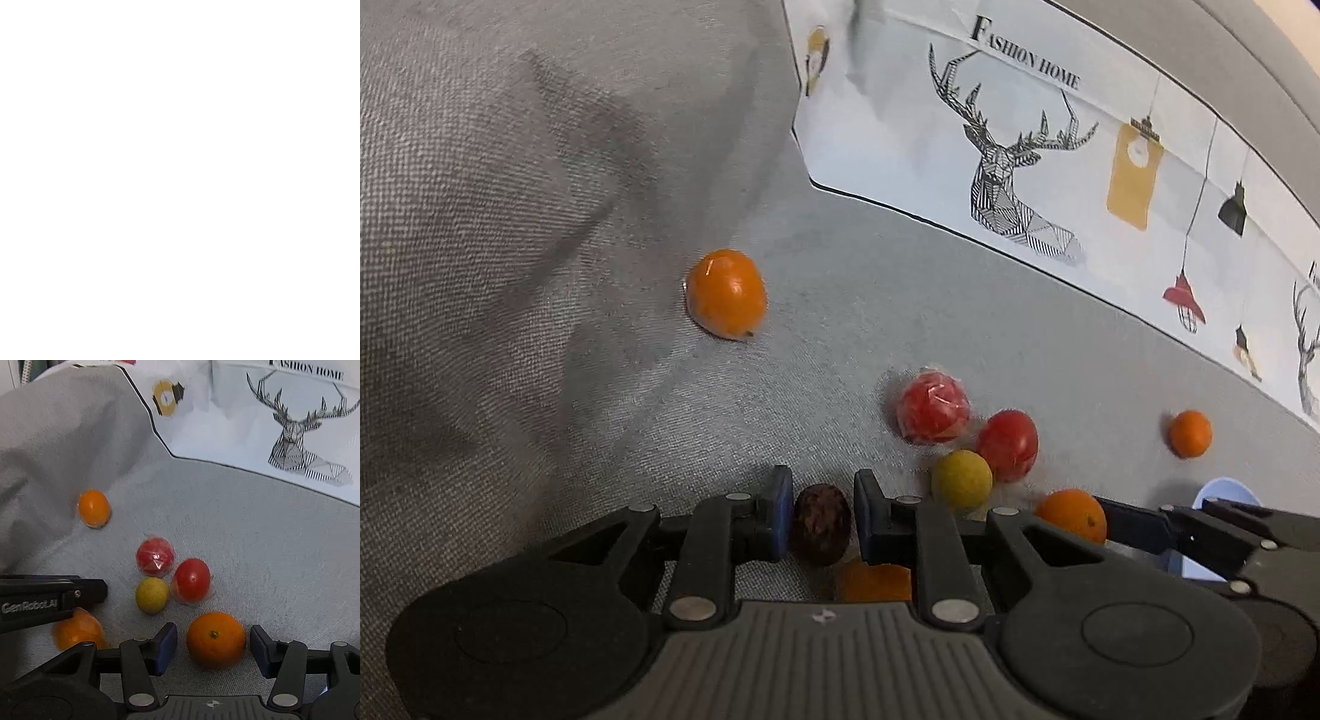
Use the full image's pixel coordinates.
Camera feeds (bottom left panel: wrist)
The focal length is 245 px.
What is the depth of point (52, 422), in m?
0.17
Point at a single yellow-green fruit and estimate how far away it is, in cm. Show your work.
Position in the image: (151, 594)
Endpoints: (152, 576), (152, 615)
Size in the image = 615 - 576 = 39 px
Real size ≈ 2.8 cm
Distance = focal length * real size / size in the image = 245 * 2.8 / 39 = 17.6 cm
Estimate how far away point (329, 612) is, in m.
0.18
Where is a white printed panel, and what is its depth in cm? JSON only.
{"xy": [297, 420], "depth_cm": 31.5}
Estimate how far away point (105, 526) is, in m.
0.24
